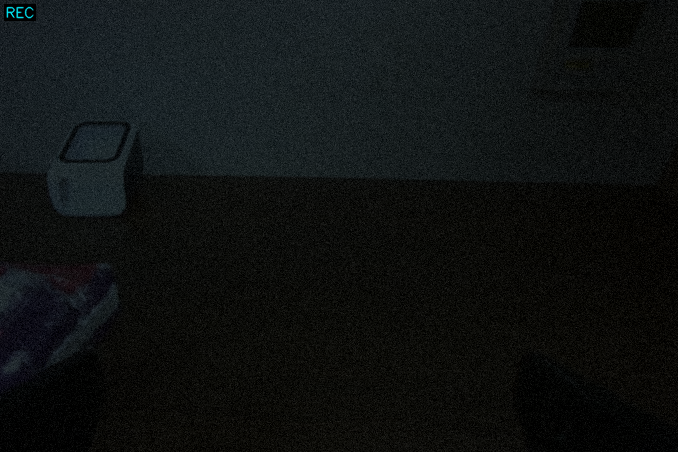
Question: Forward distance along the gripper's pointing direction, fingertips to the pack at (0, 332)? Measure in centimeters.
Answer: 12.7 centimeters

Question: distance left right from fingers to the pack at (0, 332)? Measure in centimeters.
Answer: left: 18.9 centimeters

